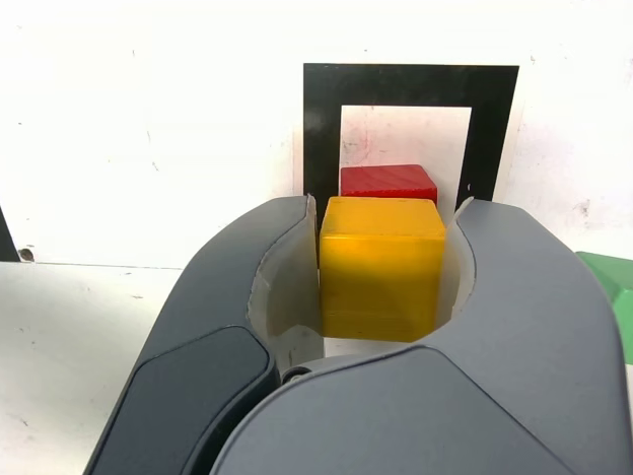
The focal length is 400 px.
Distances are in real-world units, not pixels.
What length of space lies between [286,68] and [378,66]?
0.139 feet

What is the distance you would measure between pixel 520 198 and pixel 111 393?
0.289m

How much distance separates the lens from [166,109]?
19.1cm

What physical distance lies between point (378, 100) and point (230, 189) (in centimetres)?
8.7

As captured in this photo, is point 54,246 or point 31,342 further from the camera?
point 31,342

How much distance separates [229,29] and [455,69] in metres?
0.104

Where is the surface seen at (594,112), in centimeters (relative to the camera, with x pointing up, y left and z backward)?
(5.8, -13.0, -18.5)

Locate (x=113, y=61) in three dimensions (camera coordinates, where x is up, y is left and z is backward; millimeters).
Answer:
(83, 96, -183)

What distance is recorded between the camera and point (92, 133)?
198mm

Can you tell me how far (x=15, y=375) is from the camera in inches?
10.67

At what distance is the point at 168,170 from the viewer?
8.04 inches

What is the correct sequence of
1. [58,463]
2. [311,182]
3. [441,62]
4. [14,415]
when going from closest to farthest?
[441,62] < [311,182] < [14,415] < [58,463]

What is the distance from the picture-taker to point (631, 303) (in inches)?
7.13

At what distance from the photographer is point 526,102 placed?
0.184 m

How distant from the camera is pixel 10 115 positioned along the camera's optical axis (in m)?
0.195

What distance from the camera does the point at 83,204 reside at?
214mm

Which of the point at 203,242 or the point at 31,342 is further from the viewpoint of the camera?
the point at 31,342

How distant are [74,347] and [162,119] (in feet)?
0.554

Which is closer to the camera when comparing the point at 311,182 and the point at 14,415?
the point at 311,182

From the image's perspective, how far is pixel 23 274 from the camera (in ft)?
0.773

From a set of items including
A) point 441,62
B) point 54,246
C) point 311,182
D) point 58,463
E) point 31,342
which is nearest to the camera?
point 441,62

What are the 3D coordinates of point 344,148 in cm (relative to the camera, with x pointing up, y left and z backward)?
(4.4, -1.4, -19.6)

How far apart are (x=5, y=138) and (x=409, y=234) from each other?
0.696 ft
